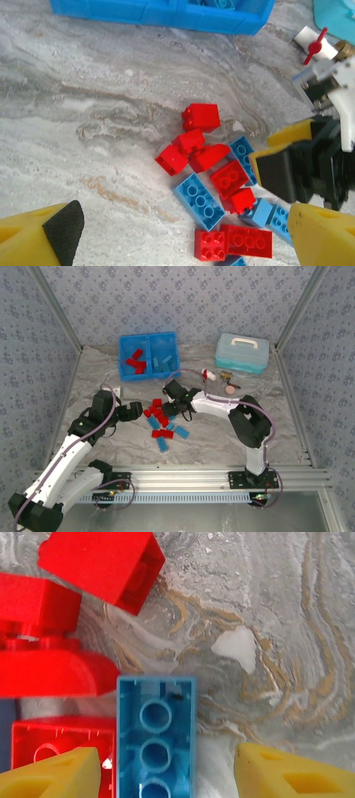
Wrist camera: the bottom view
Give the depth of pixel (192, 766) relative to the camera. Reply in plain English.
Somewhere near 0.112m.
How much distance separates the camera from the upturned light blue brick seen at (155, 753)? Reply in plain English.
Somewhere near 0.119m.
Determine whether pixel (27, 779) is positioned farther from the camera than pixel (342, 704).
no
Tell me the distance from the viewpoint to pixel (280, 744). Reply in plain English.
The depth is 0.131m.
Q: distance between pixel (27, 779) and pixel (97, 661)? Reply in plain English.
Roughly 0.058m in a straight line.
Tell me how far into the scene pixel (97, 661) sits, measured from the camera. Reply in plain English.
0.120m.
